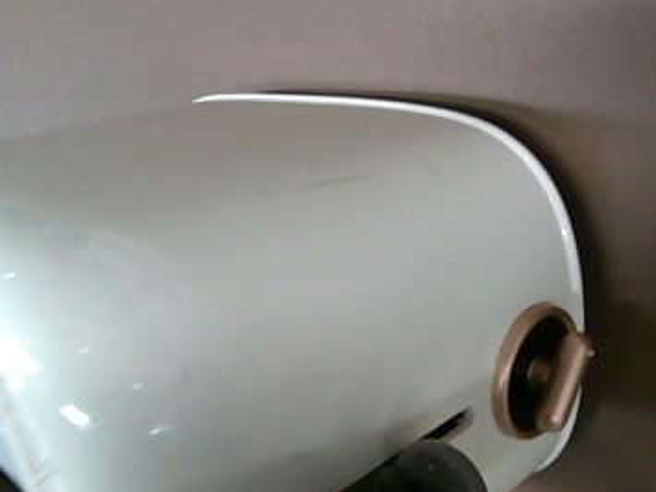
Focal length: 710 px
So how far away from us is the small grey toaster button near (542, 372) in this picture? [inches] That's 7.5 in.
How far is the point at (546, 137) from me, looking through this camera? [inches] Roughly 8.6 in from the viewpoint.
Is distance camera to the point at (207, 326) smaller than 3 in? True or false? False
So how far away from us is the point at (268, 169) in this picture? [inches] It's 7.1 in away.
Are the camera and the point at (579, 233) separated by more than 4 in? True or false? True
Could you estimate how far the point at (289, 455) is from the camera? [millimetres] The depth is 143 mm.
